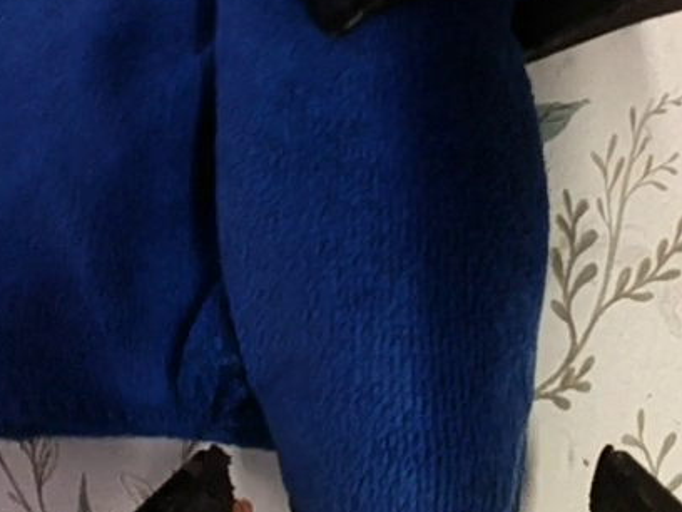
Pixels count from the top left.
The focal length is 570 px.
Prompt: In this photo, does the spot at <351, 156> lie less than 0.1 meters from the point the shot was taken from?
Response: yes

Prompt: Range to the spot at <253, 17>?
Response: I'd say 0.085 meters.

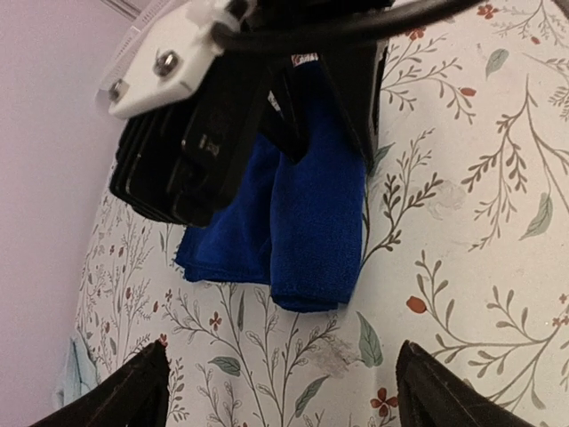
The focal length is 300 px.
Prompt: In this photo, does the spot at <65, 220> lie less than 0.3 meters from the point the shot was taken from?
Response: no

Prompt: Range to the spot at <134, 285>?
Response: I'd say 0.321 meters.

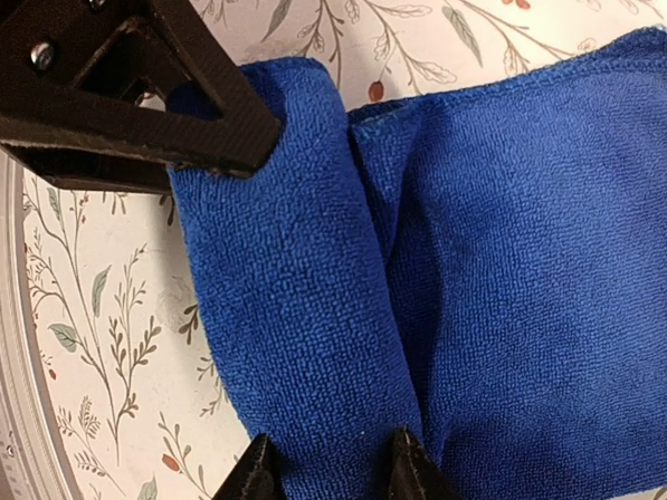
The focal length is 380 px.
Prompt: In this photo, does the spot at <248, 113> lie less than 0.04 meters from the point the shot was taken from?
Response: no

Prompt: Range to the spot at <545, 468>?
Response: I'd say 0.091 meters.

